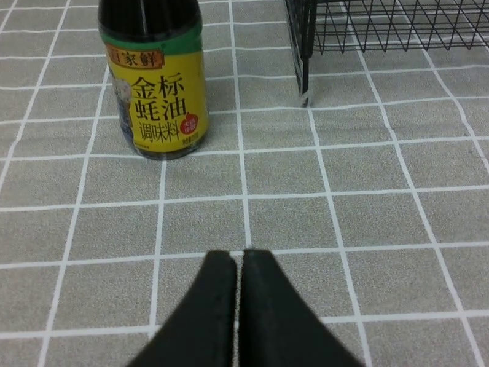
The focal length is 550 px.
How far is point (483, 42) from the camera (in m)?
0.445
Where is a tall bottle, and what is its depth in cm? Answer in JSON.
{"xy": [149, 8], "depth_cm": 27.9}
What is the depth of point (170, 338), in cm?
8.1
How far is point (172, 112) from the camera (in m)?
0.323
